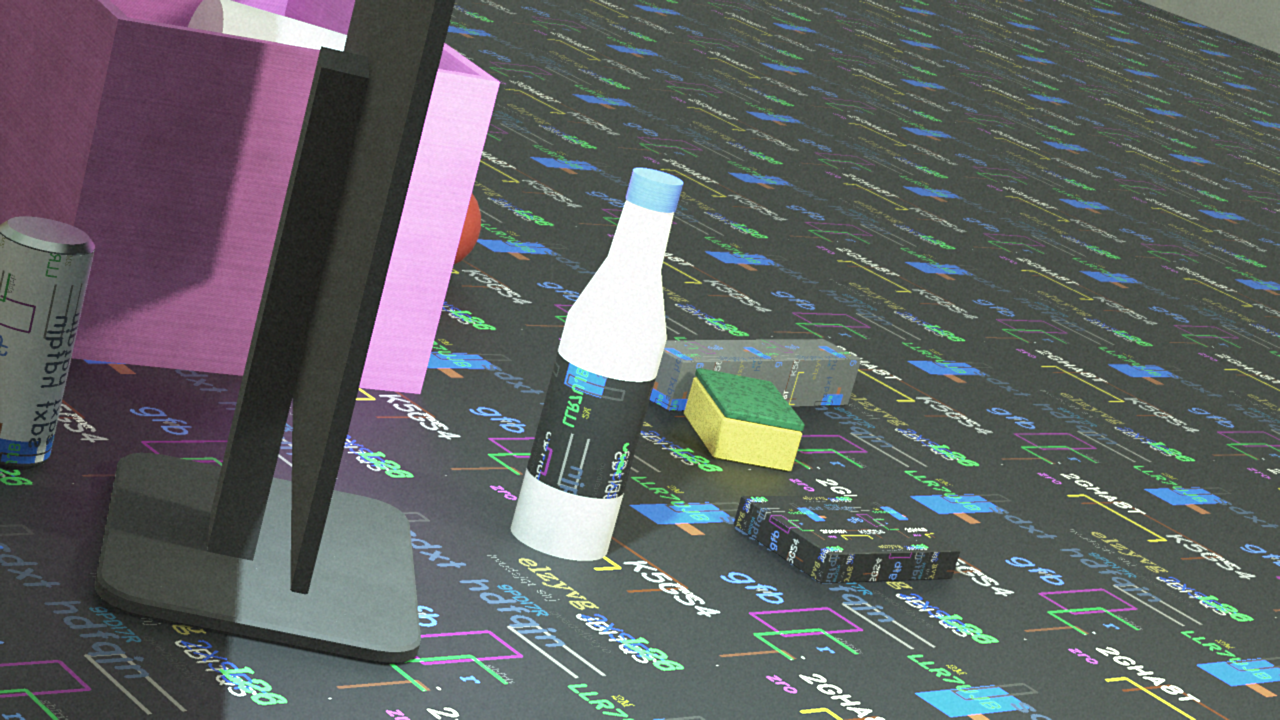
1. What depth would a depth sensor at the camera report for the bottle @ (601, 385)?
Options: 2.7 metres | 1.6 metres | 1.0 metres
1.6 metres
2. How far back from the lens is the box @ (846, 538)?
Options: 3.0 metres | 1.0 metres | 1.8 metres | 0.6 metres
1.8 metres
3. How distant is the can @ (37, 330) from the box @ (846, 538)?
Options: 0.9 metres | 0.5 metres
0.5 metres
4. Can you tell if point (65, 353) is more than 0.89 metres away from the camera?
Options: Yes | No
Yes
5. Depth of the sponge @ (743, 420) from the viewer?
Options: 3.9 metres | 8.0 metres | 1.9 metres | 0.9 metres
1.9 metres
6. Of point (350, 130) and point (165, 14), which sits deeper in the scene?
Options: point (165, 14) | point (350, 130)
point (165, 14)
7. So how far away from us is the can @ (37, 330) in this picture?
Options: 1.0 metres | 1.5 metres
1.5 metres
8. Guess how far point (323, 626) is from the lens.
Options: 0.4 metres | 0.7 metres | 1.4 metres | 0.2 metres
1.4 metres
